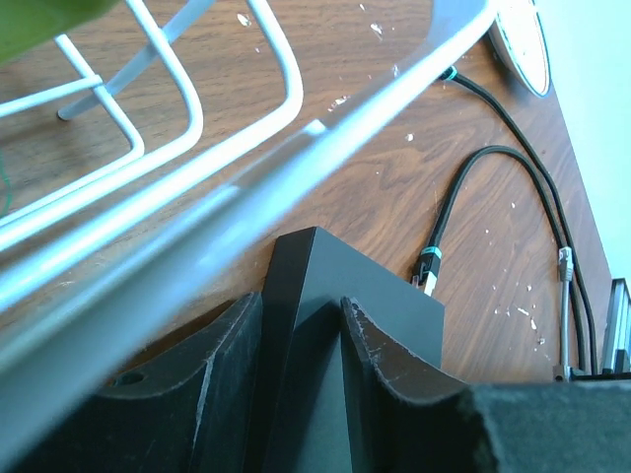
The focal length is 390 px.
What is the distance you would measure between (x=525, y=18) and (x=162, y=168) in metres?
0.569

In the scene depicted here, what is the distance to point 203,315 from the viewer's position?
13.8 cm

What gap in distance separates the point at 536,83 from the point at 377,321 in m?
0.464

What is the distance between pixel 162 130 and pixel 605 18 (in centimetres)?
75.8

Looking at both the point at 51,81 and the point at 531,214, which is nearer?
the point at 51,81

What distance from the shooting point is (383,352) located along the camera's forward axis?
90 millimetres

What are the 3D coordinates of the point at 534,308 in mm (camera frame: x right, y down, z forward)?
(211, 69, 378)

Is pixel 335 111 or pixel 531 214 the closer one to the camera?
pixel 335 111

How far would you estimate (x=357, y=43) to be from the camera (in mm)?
237

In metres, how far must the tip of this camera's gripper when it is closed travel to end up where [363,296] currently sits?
0.029

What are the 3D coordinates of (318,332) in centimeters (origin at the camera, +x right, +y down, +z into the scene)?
(-0.1, 3.4, 14.2)

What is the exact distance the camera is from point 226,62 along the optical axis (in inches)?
6.47

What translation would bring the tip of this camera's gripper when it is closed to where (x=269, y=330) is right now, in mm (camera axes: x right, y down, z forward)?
(-11, 9, -7)

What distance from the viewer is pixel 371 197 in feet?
0.722

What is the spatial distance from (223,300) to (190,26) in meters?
0.111

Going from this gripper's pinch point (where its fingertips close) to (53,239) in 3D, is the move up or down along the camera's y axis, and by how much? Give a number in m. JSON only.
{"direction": "up", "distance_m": 0.024}

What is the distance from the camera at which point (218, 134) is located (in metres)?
0.155

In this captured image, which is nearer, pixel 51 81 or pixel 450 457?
pixel 450 457

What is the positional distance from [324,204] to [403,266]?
7.0cm

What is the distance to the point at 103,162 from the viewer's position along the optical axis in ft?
0.403

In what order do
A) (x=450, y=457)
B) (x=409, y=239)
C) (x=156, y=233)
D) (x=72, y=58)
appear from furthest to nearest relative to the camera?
(x=409, y=239) → (x=156, y=233) → (x=72, y=58) → (x=450, y=457)

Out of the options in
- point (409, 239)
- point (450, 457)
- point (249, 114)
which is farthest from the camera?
point (409, 239)

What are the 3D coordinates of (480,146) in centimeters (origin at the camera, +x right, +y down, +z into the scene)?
(14.5, -8.5, 35.0)

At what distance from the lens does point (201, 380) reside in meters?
0.072

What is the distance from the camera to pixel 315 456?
133mm

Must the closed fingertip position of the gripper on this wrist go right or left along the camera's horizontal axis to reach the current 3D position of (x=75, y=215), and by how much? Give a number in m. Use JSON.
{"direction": "left", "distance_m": 0.066}

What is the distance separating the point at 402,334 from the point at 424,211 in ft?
0.355
